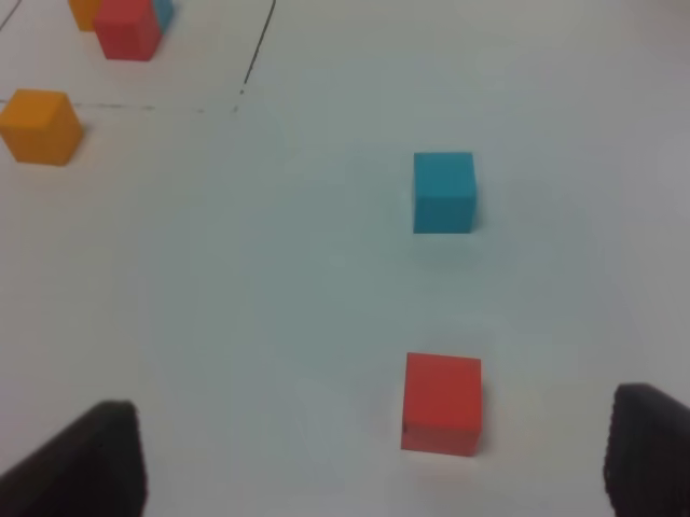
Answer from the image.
What's the distance to the blue cube at (443, 191) from the camera position? In centimetres, please. A rough figure will do. Don't use digits. Not visible? Then just say not visible.
Answer: forty-three centimetres
Where along the depth axis is the spot at (539, 365), counting from the camera? In centimetres, please. A rough figure will do. Don't use digits.
Answer: thirty-nine centimetres
Does this frame include the orange cube?
Answer: yes
Give the pixel coordinates of a red cube. Not visible? Then just say not visible.
Answer: (441, 404)
